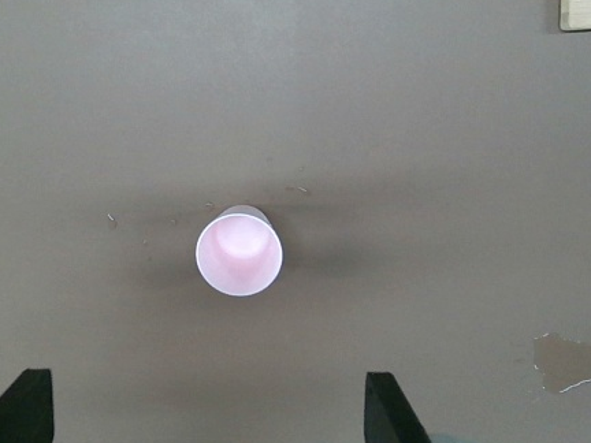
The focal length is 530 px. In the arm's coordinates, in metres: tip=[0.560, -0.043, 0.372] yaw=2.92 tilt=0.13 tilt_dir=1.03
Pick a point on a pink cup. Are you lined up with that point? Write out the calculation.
Pink cup: pixel (238, 252)
Where the gripper would land: (249, 166)
Gap right in the image ≈ -0.013 m
Gap up in the image ≈ -0.089 m
Image right, in the arm's axes = (cos(yaw), sin(yaw)) = (cos(2.92), sin(2.92)) = (-0.976, 0.220)
Image up, in the arm's axes = (-sin(yaw), cos(yaw)) = (-0.220, -0.976)
Move = gap right × image right + gap up × image up = -0.013 × (-0.976, 0.220) + (-0.089) × (-0.220, -0.976) = (0.032, 0.084) m
New position = tip + move = (0.560, -0.043) + (0.032, 0.084) = (0.592, 0.041) m
Length of the move = √(0.032² + 0.084²) = 0.090 m
Lined up (within 0.02 m)? 0.090 ≥ 0.02, so no
